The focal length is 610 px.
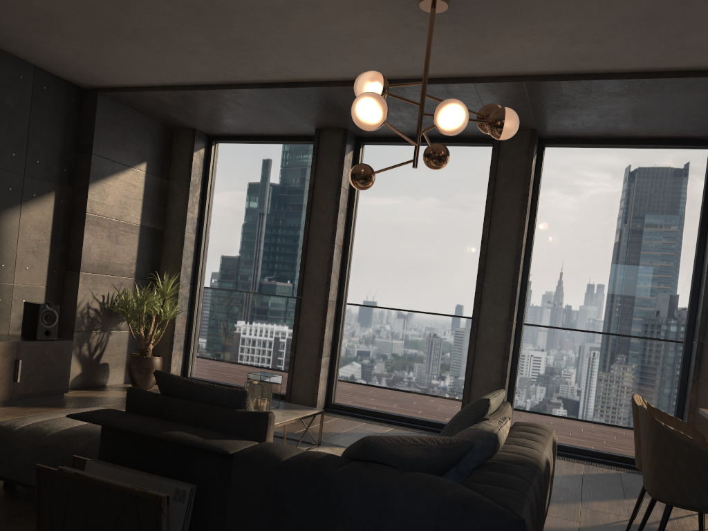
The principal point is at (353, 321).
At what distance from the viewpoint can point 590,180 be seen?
579 centimetres

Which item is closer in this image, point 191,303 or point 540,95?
point 540,95

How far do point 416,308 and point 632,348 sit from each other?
6.89 feet

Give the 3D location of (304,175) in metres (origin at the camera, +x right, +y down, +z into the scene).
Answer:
(-0.56, -1.64, 6.89)

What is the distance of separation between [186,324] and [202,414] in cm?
485

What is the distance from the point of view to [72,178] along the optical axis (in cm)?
619

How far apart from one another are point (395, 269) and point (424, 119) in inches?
60.6

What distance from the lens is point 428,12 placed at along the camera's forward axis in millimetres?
3809

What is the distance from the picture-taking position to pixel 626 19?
3620 millimetres

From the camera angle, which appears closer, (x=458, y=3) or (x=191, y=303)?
(x=458, y=3)

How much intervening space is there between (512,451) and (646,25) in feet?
8.87

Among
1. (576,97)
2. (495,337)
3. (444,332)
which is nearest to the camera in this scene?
(576,97)

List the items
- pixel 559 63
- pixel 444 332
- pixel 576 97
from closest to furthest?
pixel 559 63
pixel 576 97
pixel 444 332

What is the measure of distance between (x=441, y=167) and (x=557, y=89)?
3.95ft

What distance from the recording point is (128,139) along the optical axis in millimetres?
6572

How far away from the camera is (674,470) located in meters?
3.00

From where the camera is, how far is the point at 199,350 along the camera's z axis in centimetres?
737

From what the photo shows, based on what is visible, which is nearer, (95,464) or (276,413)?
(95,464)

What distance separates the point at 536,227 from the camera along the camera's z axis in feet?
19.6

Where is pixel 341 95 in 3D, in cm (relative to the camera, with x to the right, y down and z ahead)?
(-11, -199, 536)

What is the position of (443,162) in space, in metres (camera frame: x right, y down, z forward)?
(0.63, -1.12, 4.31)

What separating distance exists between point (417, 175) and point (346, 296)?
4.90 ft

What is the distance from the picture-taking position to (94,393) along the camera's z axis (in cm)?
620
